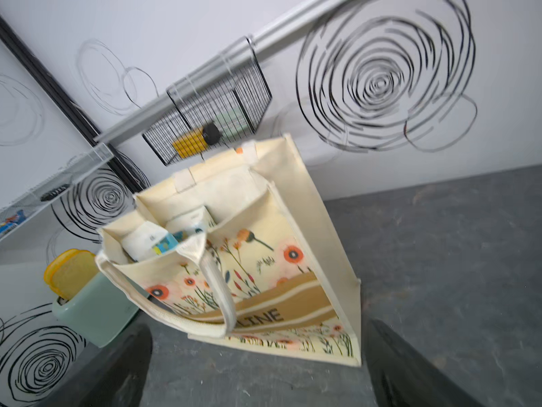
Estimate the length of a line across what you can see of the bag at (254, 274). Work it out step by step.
Actual span ≈ 29.8 cm
Opposite edges: (158, 320), (337, 236)
Apparent span = √((337 − 158)² + (320 − 236)²) = 198 px
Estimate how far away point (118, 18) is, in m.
0.561
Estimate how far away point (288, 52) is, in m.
0.495
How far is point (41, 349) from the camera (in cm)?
64.7
